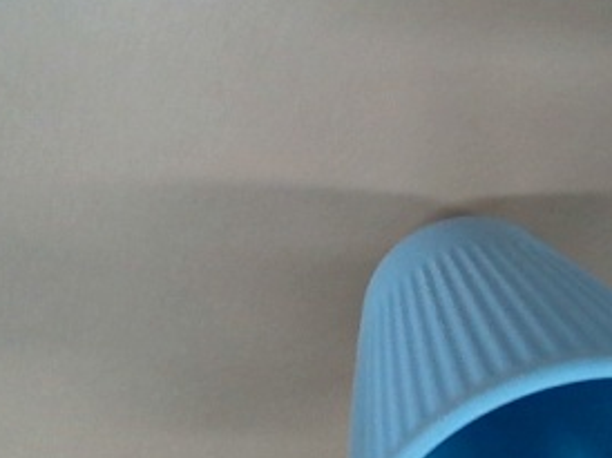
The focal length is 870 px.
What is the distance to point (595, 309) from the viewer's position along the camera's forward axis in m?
0.167

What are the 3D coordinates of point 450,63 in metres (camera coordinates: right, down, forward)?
(0.040, -0.045, 0.236)

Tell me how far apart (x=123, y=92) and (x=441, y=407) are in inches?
5.97

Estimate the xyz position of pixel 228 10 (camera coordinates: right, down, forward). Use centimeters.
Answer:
(-2.0, -5.9, 23.8)

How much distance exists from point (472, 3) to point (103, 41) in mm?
101

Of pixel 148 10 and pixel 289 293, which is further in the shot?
pixel 289 293

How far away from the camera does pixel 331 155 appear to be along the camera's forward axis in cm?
24.8

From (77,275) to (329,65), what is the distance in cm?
9.9

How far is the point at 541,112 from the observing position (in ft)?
0.778

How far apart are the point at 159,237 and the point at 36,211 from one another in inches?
1.43

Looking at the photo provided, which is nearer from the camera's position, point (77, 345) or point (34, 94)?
point (34, 94)

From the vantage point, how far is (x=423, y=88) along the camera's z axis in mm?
239

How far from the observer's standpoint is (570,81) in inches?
9.19

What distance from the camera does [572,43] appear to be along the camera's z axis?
0.230 metres

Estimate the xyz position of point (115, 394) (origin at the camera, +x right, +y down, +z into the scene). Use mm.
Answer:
(-59, 52, 280)

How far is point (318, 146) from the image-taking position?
0.247 metres

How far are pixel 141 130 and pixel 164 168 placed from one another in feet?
0.040

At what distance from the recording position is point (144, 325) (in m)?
0.271

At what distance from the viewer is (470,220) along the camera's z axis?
245 mm

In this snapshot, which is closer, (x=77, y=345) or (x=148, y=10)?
(x=148, y=10)

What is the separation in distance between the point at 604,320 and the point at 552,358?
31mm
